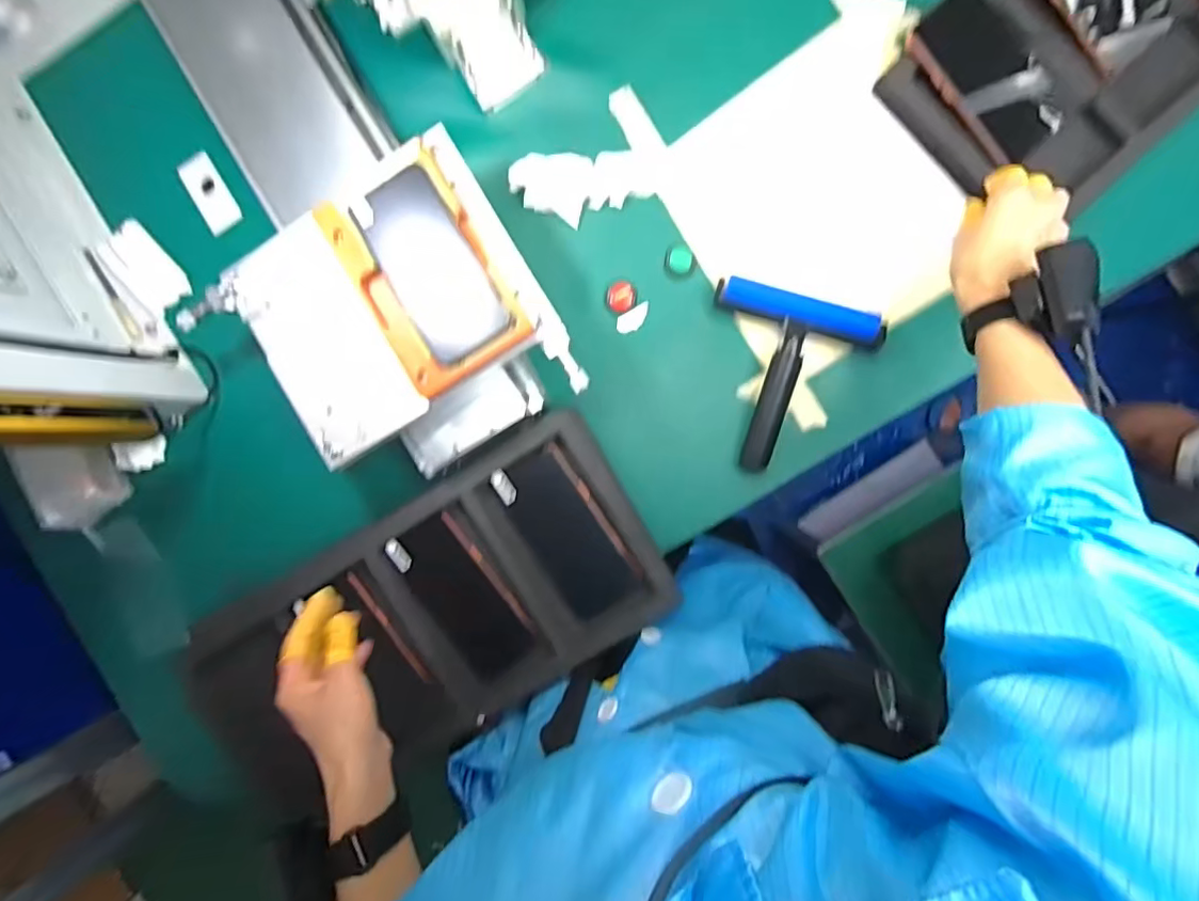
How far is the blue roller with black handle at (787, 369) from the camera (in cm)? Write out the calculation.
Edges: (754, 280), (754, 473)
Physical size ≈ 19.2 cm
Size in the image = 473 − 280 = 193 px
Focal length ≈ 610 px
Depth = focal length × physical size / size in the image = 610 × 19.2 / 193 = 60.7 cm
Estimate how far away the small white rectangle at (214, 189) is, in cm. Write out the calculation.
Edges: (188, 158), (230, 228)
Physical size ≈ 8.9 cm
Size in the image = √((230 − 188)² + (228 − 158)²) = 82 px
Depth = focal length × physical size / size in the image = 610 × 8.9 / 82 = 66.2 cm
